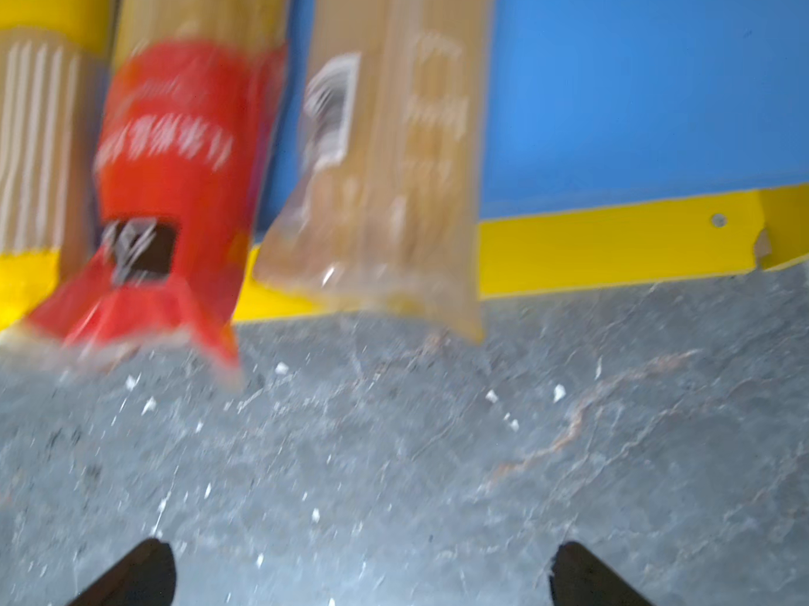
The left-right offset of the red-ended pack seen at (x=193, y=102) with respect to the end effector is 5.5 centimetres to the left.
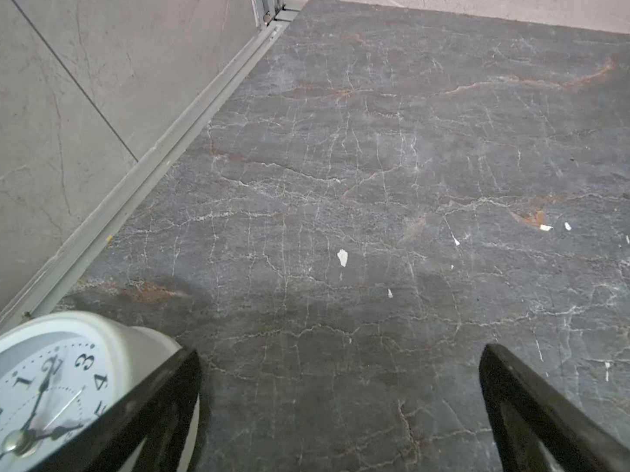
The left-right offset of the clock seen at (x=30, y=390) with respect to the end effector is 11.7 centimetres to the left.
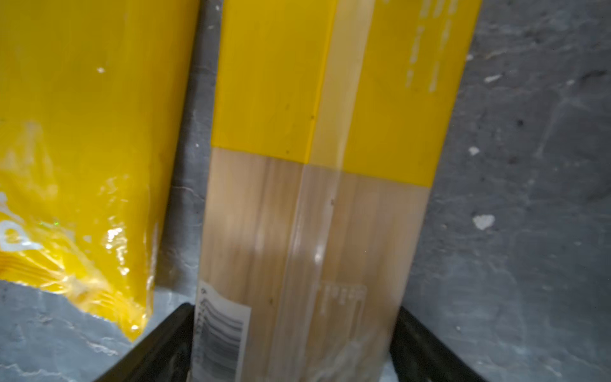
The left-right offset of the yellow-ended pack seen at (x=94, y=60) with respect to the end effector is 6.3 centimetres to the left.
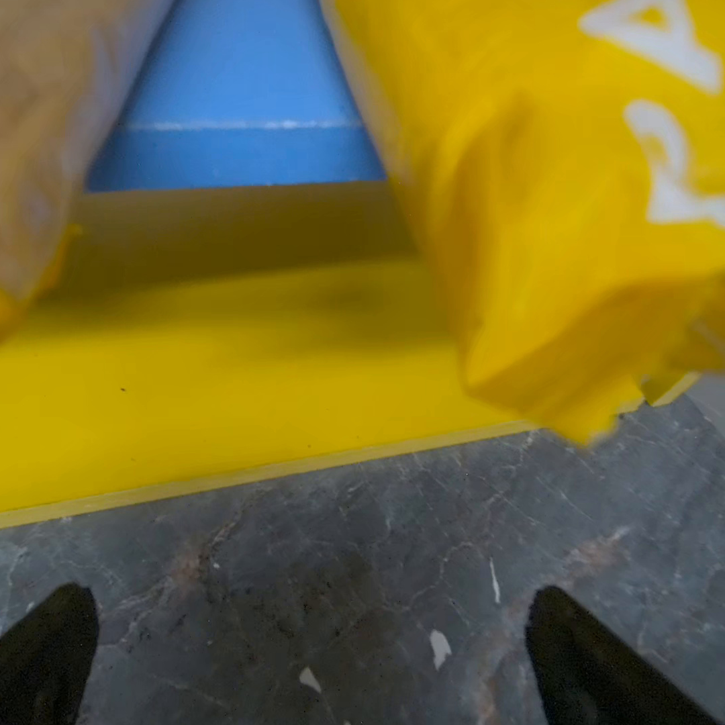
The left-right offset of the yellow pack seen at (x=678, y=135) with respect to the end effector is 3.8 centimetres to the right.
